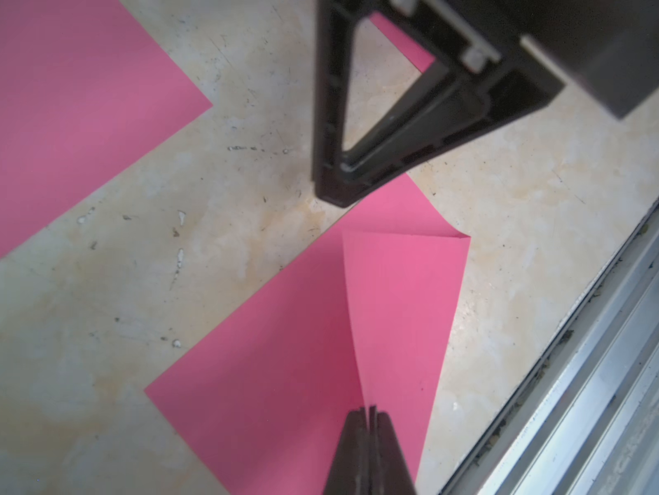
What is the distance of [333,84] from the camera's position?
0.07 m

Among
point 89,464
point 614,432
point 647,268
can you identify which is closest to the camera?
point 89,464

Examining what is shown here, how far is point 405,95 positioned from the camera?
97 millimetres

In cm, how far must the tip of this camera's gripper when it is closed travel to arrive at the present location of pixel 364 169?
7.9

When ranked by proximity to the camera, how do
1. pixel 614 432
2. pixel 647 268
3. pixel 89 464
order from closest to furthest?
pixel 89 464 → pixel 614 432 → pixel 647 268

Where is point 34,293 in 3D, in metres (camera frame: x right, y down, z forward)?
(-0.141, 0.021, 0.147)

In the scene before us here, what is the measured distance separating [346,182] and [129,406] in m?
0.14

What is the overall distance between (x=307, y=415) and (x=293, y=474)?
0.088 feet

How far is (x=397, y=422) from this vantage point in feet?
0.48

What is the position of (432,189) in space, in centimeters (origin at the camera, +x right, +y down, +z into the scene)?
(7.0, -3.6, 18.0)

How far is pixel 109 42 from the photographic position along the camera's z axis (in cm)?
17.4

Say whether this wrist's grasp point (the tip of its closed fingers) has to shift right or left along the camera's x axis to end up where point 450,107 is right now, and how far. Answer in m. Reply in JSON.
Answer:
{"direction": "right", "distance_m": 0.025}

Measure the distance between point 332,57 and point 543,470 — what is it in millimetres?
231

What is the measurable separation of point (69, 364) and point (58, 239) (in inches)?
2.29

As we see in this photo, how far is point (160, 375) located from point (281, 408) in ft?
0.20

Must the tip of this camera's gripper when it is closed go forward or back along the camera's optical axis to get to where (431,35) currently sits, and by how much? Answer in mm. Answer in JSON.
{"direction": "back", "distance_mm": 33}

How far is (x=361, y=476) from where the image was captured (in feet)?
0.22

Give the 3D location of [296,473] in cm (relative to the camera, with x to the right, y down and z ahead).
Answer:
(-1.7, 11.0, 14.2)

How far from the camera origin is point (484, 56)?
0.198 ft

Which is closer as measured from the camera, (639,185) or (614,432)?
(614,432)

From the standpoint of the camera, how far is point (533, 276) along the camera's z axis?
0.18 meters

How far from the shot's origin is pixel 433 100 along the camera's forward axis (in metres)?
0.08

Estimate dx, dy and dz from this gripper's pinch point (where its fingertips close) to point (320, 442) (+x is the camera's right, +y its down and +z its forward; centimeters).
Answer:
(-1.4, 4.4, 5.3)

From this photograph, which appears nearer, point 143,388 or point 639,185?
point 143,388

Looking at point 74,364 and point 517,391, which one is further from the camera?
point 517,391

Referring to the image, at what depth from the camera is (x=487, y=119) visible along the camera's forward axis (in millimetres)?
72

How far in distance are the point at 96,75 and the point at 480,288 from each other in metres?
0.25
